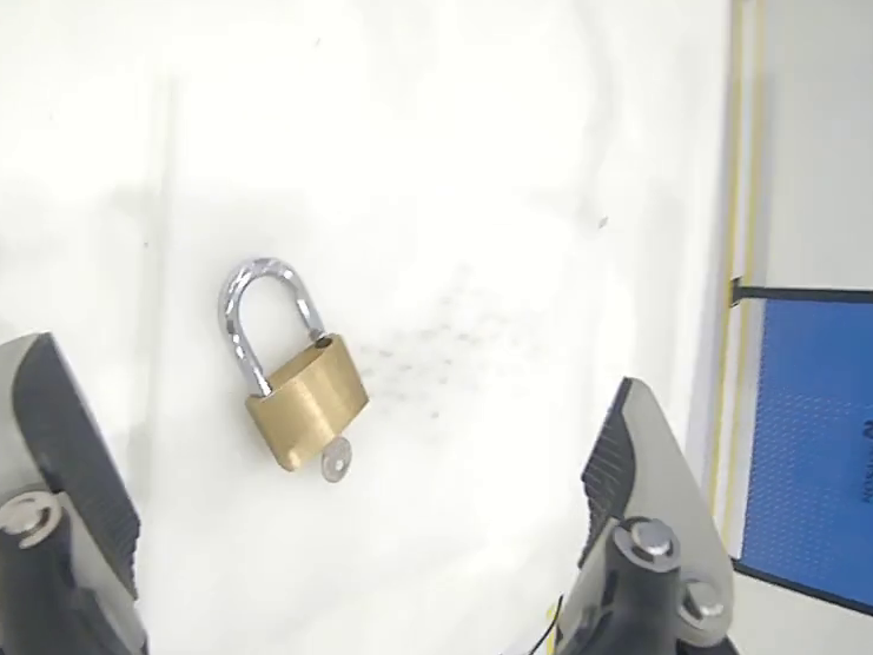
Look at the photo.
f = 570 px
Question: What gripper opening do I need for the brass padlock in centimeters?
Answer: 4.0 cm

